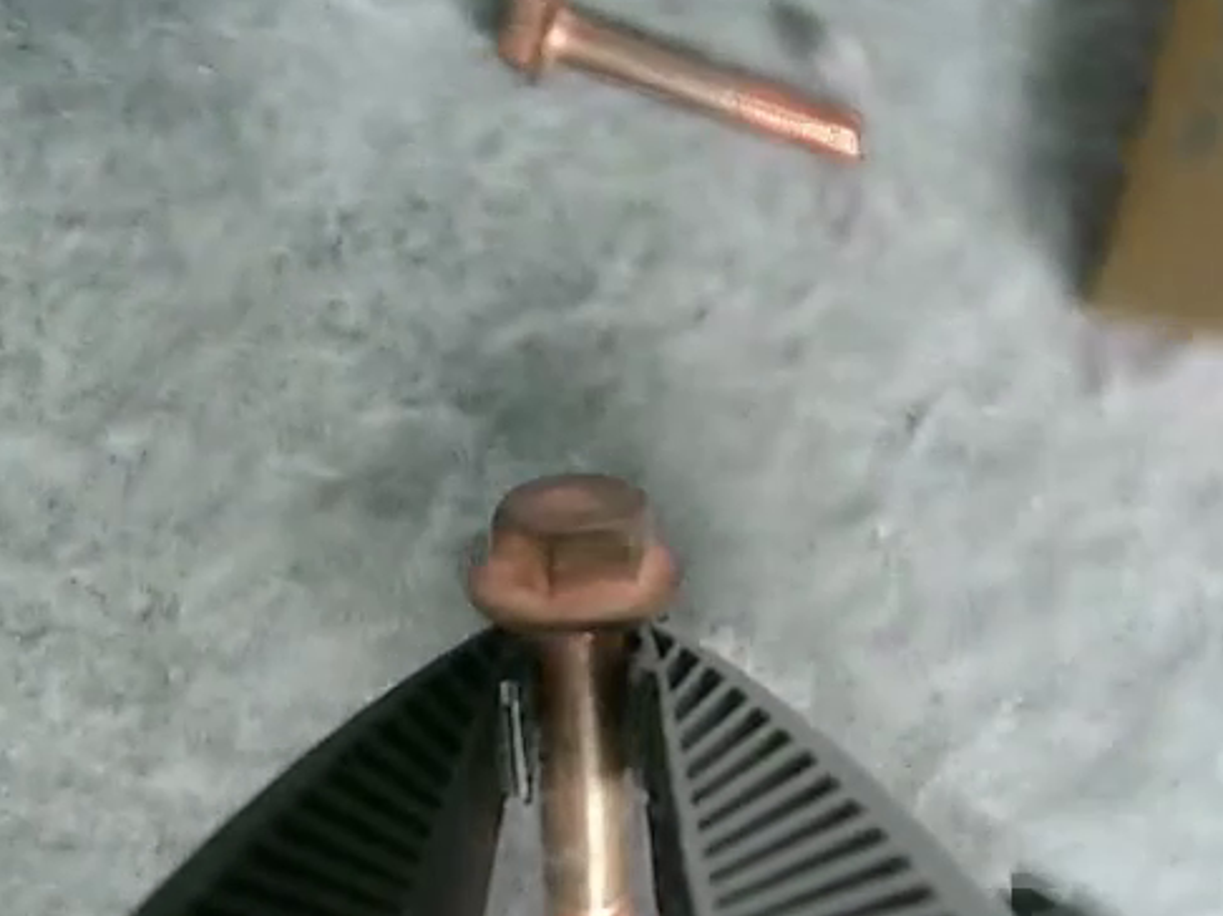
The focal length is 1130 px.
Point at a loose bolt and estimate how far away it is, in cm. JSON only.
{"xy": [673, 74], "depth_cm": 21.9}
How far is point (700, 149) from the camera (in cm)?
23.0
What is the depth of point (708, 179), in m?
0.231
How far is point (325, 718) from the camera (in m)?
0.248
